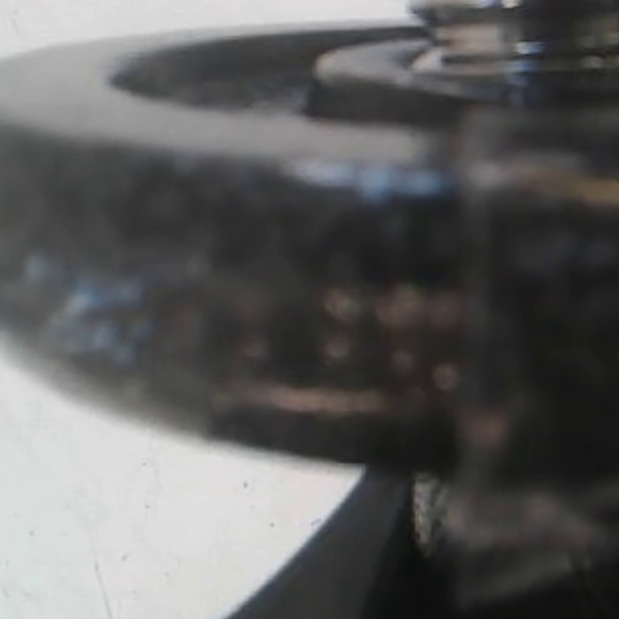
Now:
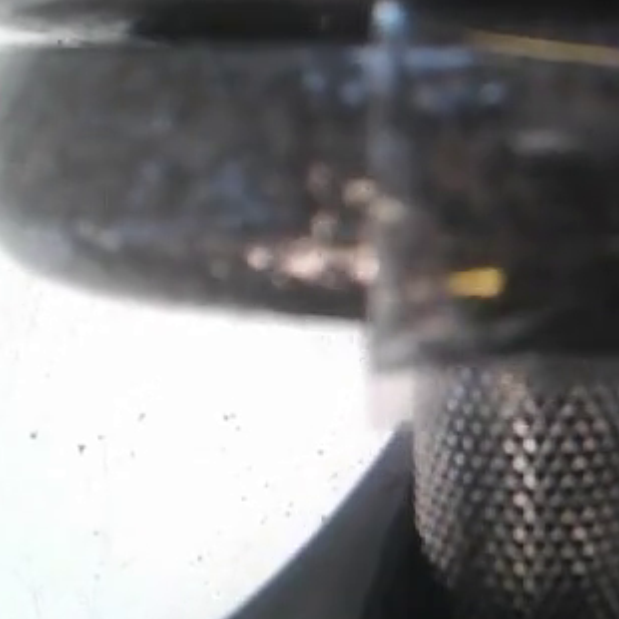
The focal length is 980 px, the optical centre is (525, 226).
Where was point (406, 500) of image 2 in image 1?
on the gripper
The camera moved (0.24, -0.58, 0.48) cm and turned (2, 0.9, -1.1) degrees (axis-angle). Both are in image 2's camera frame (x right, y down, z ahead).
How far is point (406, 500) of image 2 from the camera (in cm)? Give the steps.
Match in image 1: it moves with the camera, so can't triangulate
Depth ≈ 9.3 cm
